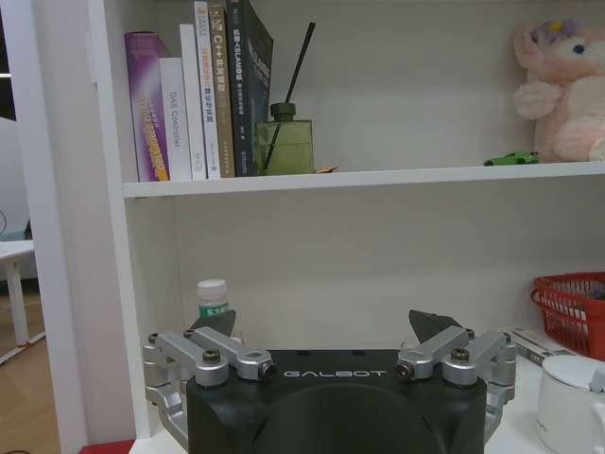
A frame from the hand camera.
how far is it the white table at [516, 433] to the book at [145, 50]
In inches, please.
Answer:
roughly 27.8 inches
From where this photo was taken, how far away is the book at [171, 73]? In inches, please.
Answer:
roughly 20.1 inches
